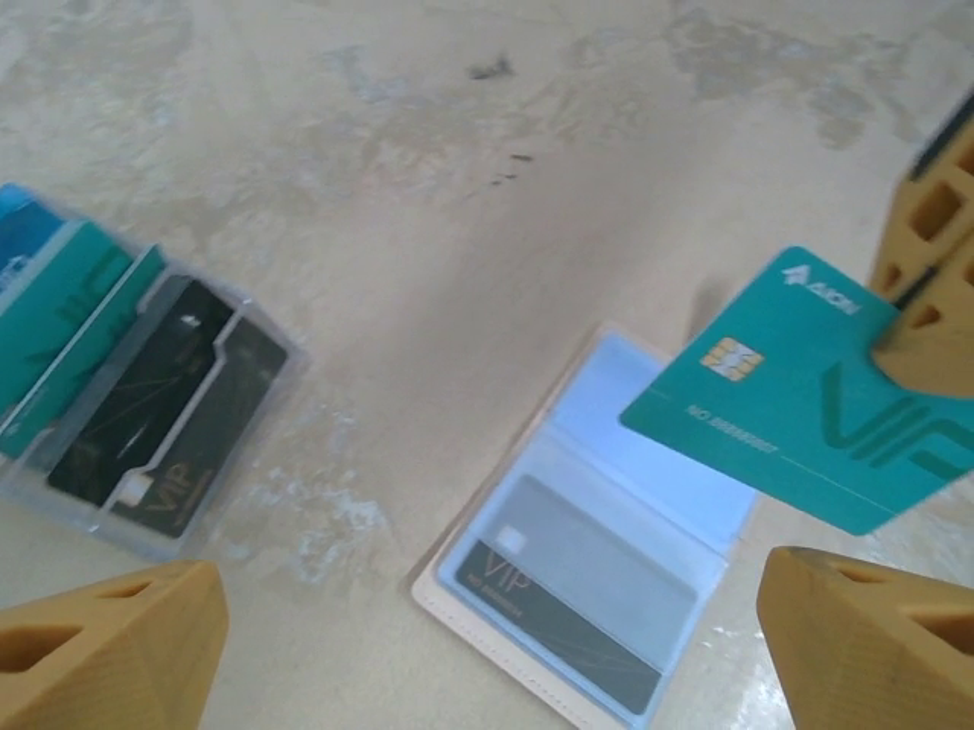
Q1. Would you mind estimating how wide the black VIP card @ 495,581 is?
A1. about 17 mm

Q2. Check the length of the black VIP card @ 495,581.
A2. about 88 mm

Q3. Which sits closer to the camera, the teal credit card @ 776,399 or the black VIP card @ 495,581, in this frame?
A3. the teal credit card

